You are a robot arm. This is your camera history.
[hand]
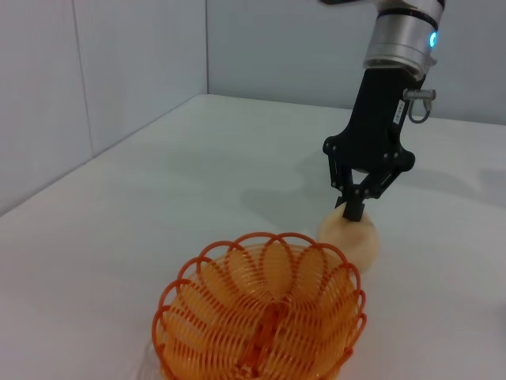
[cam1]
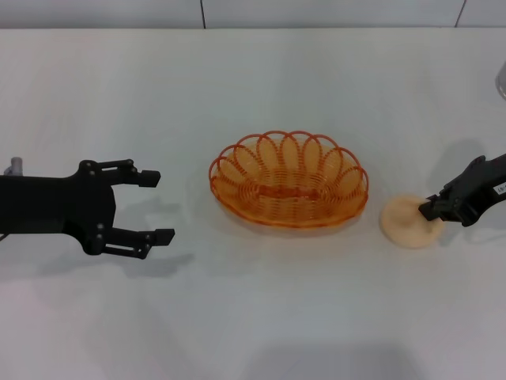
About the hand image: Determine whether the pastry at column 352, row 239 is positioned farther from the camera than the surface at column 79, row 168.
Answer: No.
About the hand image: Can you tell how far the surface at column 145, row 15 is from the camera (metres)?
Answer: ~0.688 metres.
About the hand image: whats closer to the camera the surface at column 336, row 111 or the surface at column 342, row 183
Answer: The surface at column 342, row 183.
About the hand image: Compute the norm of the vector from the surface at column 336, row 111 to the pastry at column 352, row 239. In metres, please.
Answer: ~0.470 metres.
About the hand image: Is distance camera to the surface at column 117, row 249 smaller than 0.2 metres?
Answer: No.
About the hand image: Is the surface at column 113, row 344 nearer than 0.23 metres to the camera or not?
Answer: No.
